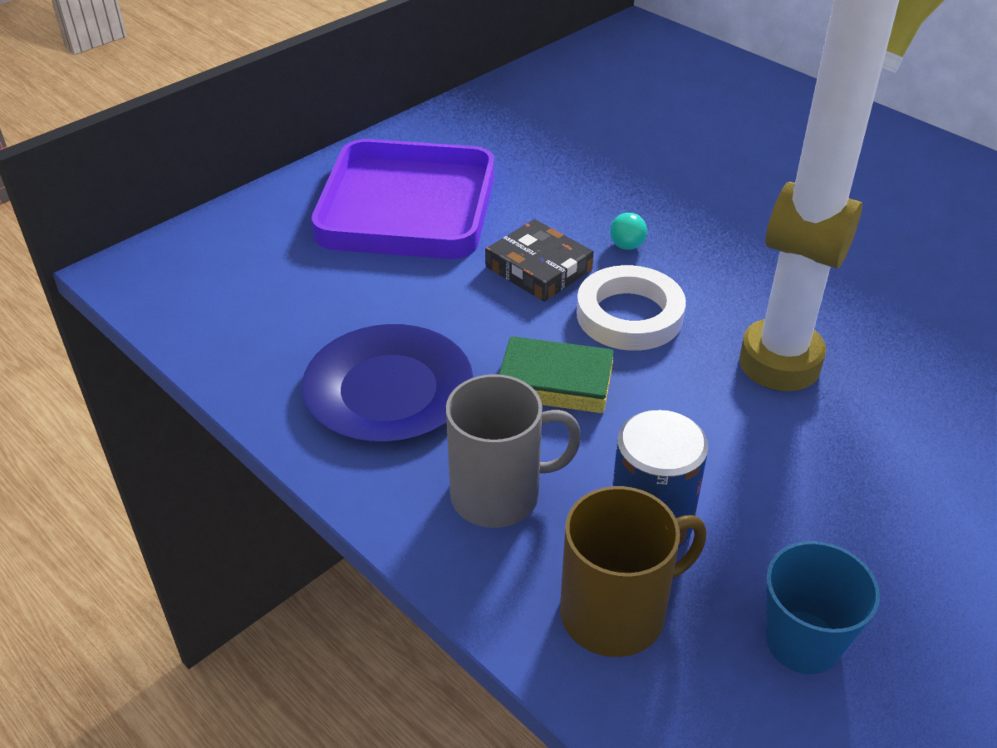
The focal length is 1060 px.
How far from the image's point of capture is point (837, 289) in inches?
46.80

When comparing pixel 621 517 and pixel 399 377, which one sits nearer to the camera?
pixel 621 517

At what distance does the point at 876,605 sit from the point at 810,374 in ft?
1.040

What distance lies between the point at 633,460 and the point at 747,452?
0.199m

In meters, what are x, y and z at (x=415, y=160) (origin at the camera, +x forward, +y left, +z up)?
(1.378, 0.107, 0.276)

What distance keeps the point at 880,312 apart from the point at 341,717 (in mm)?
1061

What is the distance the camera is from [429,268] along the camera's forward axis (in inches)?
47.95

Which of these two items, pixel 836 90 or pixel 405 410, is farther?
pixel 405 410

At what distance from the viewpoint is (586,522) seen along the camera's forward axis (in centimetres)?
85.1

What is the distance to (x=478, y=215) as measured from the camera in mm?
1247

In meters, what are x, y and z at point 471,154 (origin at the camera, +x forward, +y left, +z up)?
(1.361, 0.035, 0.281)

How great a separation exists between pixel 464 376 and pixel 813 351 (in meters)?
0.350

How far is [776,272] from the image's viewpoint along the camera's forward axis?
101.7 centimetres

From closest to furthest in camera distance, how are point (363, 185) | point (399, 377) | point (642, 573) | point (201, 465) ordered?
point (642, 573) → point (399, 377) → point (363, 185) → point (201, 465)

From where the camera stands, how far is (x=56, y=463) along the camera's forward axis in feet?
6.904

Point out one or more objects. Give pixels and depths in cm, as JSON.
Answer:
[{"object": "mug", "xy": [621, 546], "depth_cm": 88.2}, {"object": "box", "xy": [539, 259], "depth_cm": 118.4}]

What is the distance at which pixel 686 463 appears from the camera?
0.850 m

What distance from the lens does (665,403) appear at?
105.6 centimetres
